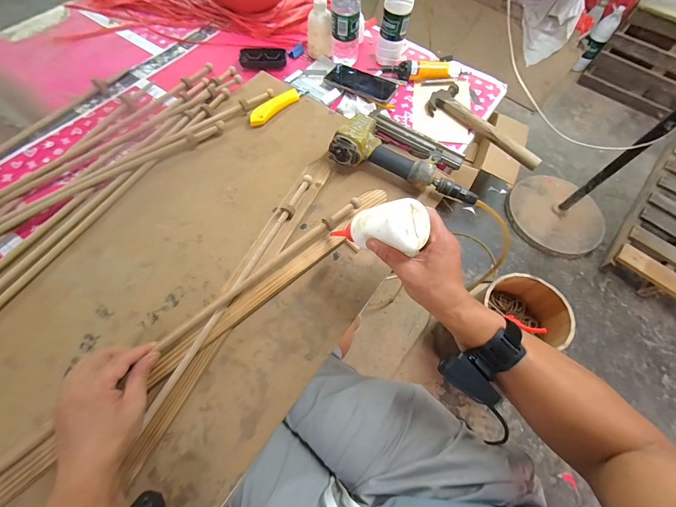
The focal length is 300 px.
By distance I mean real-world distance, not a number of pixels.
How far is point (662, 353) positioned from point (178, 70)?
1.692 meters

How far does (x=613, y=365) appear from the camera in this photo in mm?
1015

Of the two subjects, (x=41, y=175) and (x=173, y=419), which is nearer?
(x=173, y=419)

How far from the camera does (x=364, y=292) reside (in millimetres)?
485

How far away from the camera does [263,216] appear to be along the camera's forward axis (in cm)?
53.5

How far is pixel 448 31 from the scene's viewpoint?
159.6 cm

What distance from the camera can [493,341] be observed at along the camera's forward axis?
1.121 ft

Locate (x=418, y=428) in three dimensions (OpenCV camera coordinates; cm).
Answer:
(11.3, 24.6, 42.1)

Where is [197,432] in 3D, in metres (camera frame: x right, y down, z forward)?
(-0.183, 0.234, 0.392)

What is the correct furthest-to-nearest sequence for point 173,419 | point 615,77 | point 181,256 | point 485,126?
point 615,77 > point 485,126 > point 181,256 > point 173,419

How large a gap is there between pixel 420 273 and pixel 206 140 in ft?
1.610

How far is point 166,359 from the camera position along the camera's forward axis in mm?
409

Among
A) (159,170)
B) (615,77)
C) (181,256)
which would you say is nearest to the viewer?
(181,256)

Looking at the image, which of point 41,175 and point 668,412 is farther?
point 668,412

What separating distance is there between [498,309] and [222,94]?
2.877ft

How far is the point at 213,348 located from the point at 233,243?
17.0 centimetres

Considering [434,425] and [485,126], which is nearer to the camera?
[434,425]

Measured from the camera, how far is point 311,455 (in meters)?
0.470

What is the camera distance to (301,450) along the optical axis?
1.523ft

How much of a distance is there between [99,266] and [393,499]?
542 millimetres

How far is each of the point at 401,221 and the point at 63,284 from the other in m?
0.520

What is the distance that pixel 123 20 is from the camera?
755 millimetres

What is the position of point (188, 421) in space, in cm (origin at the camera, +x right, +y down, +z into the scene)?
(-19.9, 22.4, 40.0)
